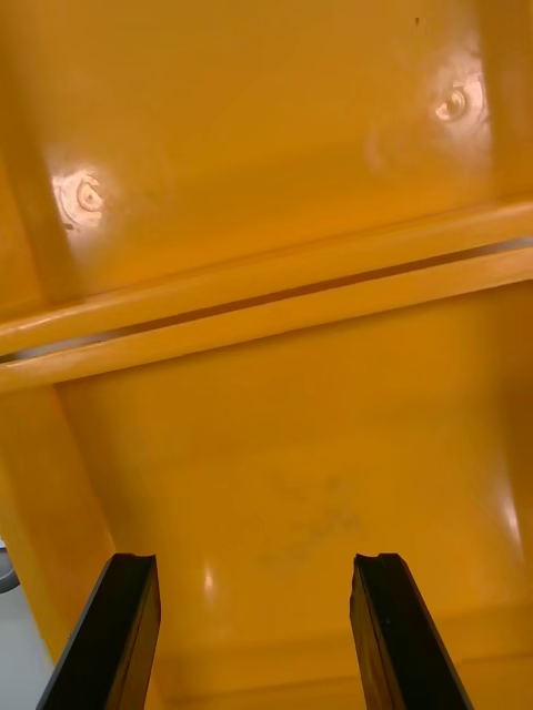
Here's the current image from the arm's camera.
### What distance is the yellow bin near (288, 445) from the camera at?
about 28.3 cm

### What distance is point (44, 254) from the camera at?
about 26.5 cm

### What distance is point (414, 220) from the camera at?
about 25.2 cm

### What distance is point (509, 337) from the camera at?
about 26.3 cm

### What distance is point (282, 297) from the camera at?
about 20.1 cm

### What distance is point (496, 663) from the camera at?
about 30.6 cm

